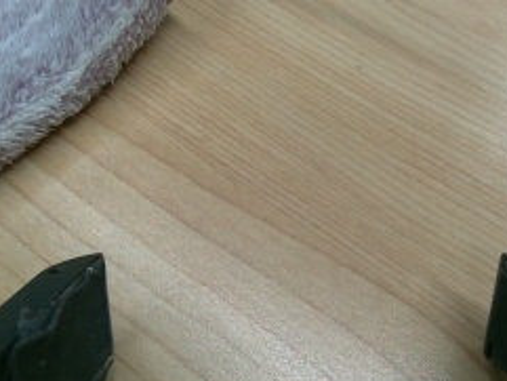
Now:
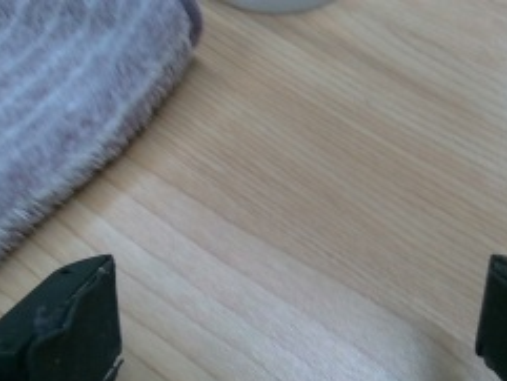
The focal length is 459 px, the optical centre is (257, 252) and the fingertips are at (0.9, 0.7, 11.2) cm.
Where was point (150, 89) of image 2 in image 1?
[118, 38]
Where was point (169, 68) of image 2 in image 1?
[141, 17]
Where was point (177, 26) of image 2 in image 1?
out of view
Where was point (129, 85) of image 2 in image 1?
[94, 31]
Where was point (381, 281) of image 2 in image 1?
[374, 255]
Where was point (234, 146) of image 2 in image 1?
[212, 108]
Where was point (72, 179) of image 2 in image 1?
[23, 134]
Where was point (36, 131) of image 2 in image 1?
out of view
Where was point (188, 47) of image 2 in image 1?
out of view
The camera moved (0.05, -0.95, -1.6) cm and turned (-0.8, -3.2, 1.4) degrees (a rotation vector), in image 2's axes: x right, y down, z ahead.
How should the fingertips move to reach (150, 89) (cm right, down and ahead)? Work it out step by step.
In image 1: (118, 38)
Lens distortion: small
Without the rotation = (118, 38) rotated by (0.8, 3.2, -1.4) degrees = (140, 37)
Shift in y = 37 − 89 = -52 px
Pixels from centre = 37 − 252 = -215 px
Depth = (focal length × move down − pixels from centre × move ahead) / shift = (459 × (-0.95) − (-215) × (-1.6)) / (-52) = (-436.05 − 344) / (-52) = -780.05 / (-52) = 15.0 cm
Right of the camera = (x − centre x) × depth / focal length = (150 − 257) × 15.0 / 459 = -3.5 cm
Down from the camera = (y − centre y) × depth / focal length = (89 − 252) × 15.0 / 459 = -5.3 cm
Offset = (right, down, depth) − fingertips = (-3.5, -5.3, 15.0) − (0.9, 0.7, 11.2) = (-4.4, -6.0, 3.8) cm
Would the fingertips close on that exact spot? no
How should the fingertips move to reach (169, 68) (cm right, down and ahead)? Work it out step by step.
In image 1: (141, 17)
Lens distortion: small
Without the rotation = (141, 17) rotated by (0.8, 3.2, -1.4) degrees = (161, 15)
Shift in y = 15 − 68 = -53 px
Pixels from centre = 15 − 252 = -237 px
Depth = (focal length × move down − pixels from centre × move ahead) / shift = (459 × (-0.95) − (-237) × (-1.6)) / (-53) = (-436.05 − 379.2) / (-53) = -815.25 / (-53) = 15.4 cm
Right of the camera = (x − centre x) × depth / focal length = (169 − 257) × 15.4 / 459 = -3.0 cm
Down from the camera = (y − centre y) × depth / focal length = (68 − 252) × 15.4 / 459 = -6.2 cm
Offset = (right, down, depth) − fingertips = (-3.0, -6.2, 15.4) − (0.9, 0.7, 11.2) = (-3.9, -6.9, 4.2) cm
Would the fingertips close on that exact spot? no
